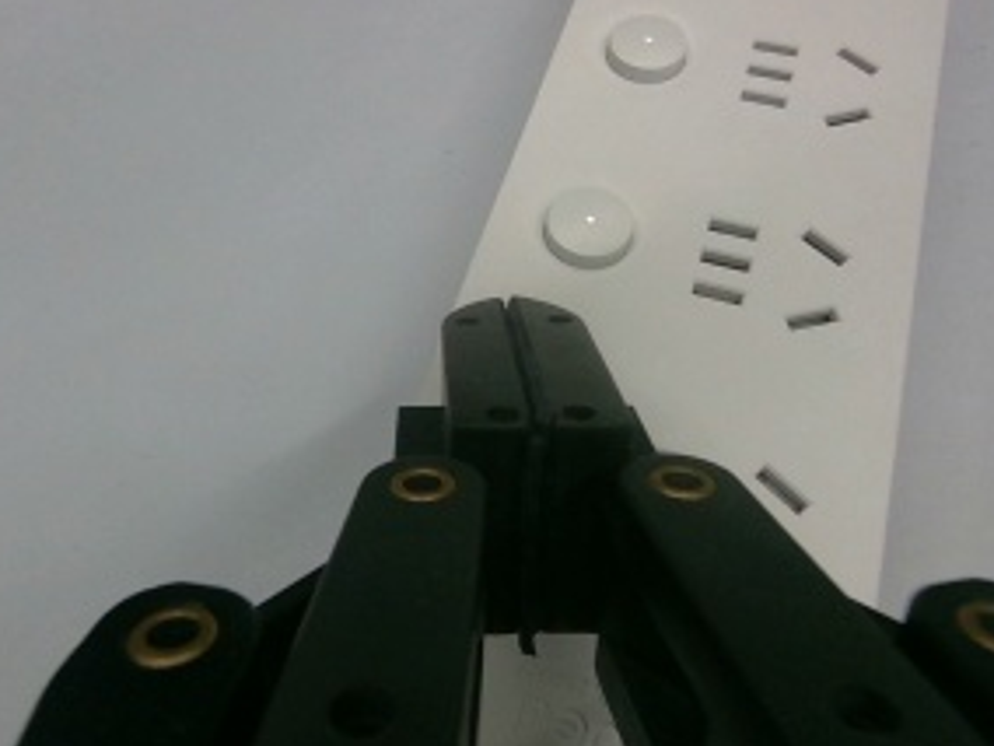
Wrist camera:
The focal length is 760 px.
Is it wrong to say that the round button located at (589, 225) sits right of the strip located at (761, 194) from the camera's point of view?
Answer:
yes
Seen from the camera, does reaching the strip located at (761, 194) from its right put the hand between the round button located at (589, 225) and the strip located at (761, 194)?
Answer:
no
